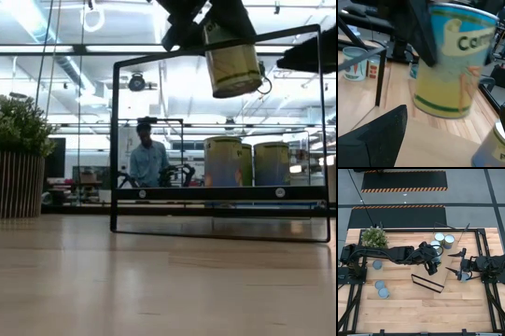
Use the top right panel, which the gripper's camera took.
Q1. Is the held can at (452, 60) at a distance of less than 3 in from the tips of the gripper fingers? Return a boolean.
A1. True

